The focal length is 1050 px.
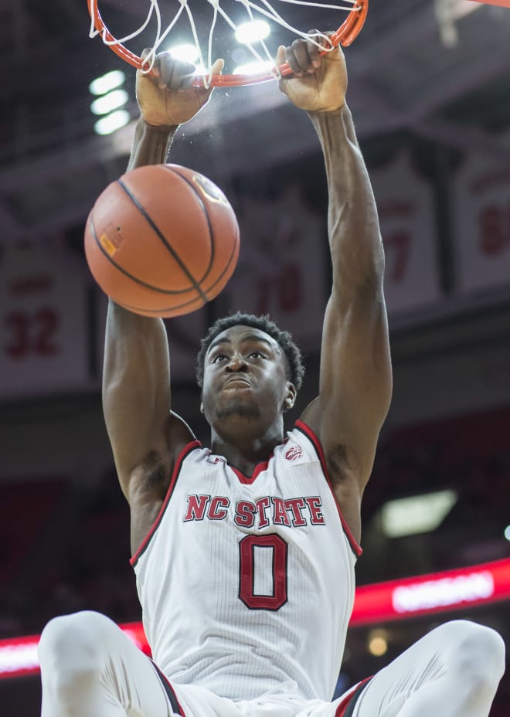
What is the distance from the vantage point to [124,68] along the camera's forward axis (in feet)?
13.8

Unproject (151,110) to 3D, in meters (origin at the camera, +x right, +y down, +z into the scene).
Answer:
(-0.36, -0.87, 3.67)

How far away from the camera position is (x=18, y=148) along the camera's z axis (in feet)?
35.9

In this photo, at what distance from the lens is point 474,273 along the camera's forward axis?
10633mm

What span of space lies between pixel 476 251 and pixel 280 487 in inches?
308

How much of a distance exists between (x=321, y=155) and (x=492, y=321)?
2634mm

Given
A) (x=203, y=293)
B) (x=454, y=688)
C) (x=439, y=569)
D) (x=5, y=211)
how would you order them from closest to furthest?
1. (x=454, y=688)
2. (x=203, y=293)
3. (x=439, y=569)
4. (x=5, y=211)

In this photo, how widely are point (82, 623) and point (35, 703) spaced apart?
8.64 meters

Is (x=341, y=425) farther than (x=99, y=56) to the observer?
No

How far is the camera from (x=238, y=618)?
2916 millimetres

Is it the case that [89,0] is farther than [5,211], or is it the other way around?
[5,211]

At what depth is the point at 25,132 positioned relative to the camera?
1118 cm

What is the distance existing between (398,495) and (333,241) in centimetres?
785

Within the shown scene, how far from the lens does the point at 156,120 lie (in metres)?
3.68

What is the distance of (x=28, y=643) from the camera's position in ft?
28.4

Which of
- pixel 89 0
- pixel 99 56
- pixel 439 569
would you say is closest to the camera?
pixel 89 0

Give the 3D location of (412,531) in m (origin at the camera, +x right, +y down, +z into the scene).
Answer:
(1.62, 1.79, 10.77)

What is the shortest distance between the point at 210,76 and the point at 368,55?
6.31 m

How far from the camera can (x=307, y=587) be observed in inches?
118

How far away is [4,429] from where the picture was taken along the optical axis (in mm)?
12766

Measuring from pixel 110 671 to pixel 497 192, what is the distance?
9.04 metres

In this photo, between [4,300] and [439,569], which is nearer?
[439,569]

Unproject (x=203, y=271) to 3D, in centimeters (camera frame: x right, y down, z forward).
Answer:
(-15, -25, 305)
